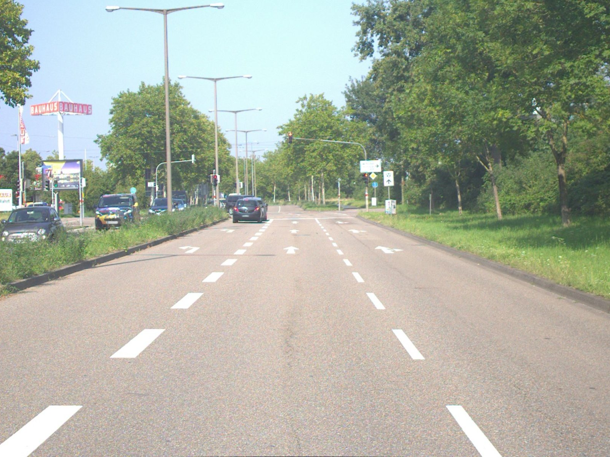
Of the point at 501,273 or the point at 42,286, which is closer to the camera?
the point at 42,286

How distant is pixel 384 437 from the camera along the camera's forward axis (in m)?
8.84

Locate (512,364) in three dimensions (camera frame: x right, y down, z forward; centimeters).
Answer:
(204, 133, 1291)

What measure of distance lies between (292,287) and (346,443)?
15081mm

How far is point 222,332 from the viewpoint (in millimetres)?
15892

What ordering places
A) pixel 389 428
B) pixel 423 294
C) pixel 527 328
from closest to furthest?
1. pixel 389 428
2. pixel 527 328
3. pixel 423 294

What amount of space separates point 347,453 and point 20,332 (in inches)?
311

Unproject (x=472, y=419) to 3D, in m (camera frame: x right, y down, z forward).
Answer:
(1.22, 1.39, 9.55)

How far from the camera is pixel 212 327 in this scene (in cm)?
1634

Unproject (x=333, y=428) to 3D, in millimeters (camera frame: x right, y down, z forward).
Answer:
(201, 1388, 9135)

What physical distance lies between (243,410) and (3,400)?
198 cm

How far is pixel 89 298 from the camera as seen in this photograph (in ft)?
67.8

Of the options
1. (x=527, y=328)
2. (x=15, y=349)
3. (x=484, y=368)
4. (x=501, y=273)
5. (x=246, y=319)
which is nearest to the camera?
(x=484, y=368)

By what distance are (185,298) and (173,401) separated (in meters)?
10.6

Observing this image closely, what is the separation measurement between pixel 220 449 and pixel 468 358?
17.6ft

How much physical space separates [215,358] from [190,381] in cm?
170

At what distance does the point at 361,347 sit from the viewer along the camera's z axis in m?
14.3

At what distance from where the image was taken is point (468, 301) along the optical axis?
20.4 m

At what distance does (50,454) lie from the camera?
26.8 feet

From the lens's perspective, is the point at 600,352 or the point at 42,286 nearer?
the point at 600,352

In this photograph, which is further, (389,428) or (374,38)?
(374,38)

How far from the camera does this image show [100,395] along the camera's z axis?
10.6 metres

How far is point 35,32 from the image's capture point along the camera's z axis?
173 feet
